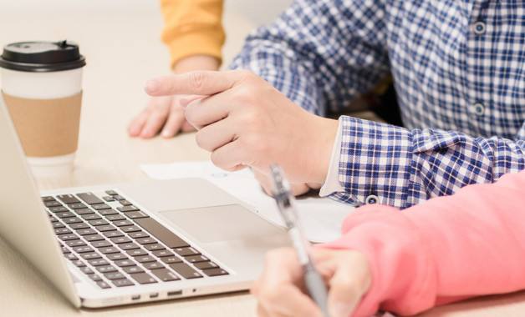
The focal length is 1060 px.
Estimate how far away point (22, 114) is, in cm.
106.6
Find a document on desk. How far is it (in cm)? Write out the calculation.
Location: (254, 196)
Endpoints: (142, 164), (339, 224)
Span in pixels = sqrt((339 - 142)^2 + (224 - 164)^2) = 206 px
Real span: about 20.4 cm
Depth = focal length * real span / span in pixels = 1060 * 20.4 / 206 = 105.0 cm
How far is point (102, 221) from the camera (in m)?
0.93
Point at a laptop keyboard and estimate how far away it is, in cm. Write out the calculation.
Location: (122, 242)
Endpoints: (42, 198), (227, 274)
Span in pixels = sqrt((227 - 42)^2 + (274 - 198)^2) = 200 px
Real span: about 16.8 cm
Depth = focal length * real span / span in pixels = 1060 * 16.8 / 200 = 89.0 cm
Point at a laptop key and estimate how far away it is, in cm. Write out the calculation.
Location: (161, 233)
Endpoints: (137, 218), (187, 246)
Span in pixels = sqrt((187 - 137)^2 + (246 - 218)^2) = 57 px
Real span: about 5.0 cm
Depth = focal length * real span / span in pixels = 1060 * 5.0 / 57 = 93.0 cm
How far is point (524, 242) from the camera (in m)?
0.86
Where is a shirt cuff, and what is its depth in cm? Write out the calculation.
Location: (333, 168)
Endpoints: (329, 194), (340, 120)
Span in pixels = sqrt((340 - 329)^2 + (194 - 120)^2) = 75 px
Real span: about 7.3 cm
Depth = focal length * real span / span in pixels = 1060 * 7.3 / 75 = 103.2 cm
